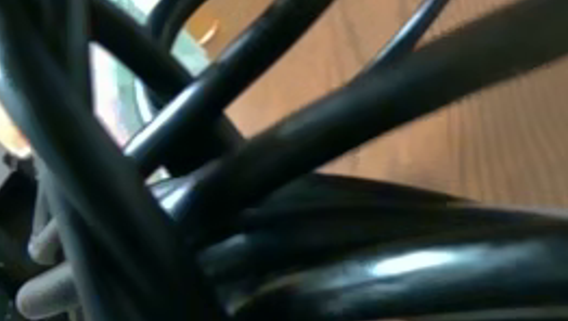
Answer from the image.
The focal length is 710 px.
Please compare the spot at pixel column 144, row 291 and the spot at pixel column 239, row 18 and say which is nearer to the camera.
A. the spot at pixel column 239, row 18
B. the spot at pixel column 144, row 291
Answer: B.
Does the spot at pixel column 408, row 14 sit beyond the 0.8 metres mark from the camera?
A. No
B. Yes
Answer: A.
I want to know how far the spot at pixel column 191, row 189 is from the camera.
A. 0.088 metres
B. 0.185 metres
Answer: A.
Let me know the depth of the spot at pixel column 107, row 155.
A. 0.075 metres
B. 0.124 metres
C. 0.206 metres
Answer: A.
If you stretched a string from the spot at pixel column 27, row 274 straight to the spot at pixel column 107, row 155, how long would it be?
A. 0.114 metres
B. 0.355 metres
C. 0.201 metres
D. 0.065 metres
Answer: B.
Say how much deeper the spot at pixel column 27, row 274 sits than the spot at pixel column 66, row 196.
A. 0.513 metres
B. 0.323 metres
Answer: B.
Any idea how far the spot at pixel column 144, row 291 is from the spot at pixel column 239, row 18?
A. 3.752 metres
B. 1.441 metres
C. 2.325 metres
D. 0.893 metres
Answer: D.
